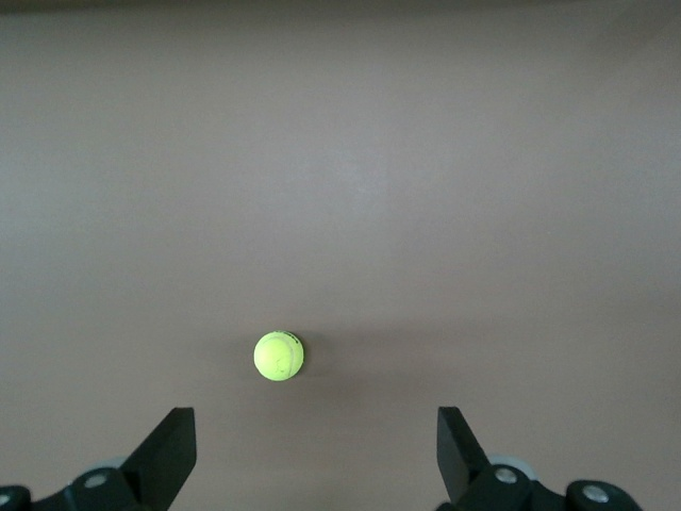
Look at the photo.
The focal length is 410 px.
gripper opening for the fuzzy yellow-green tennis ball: 0.06m
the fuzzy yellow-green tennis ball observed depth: 0.53m
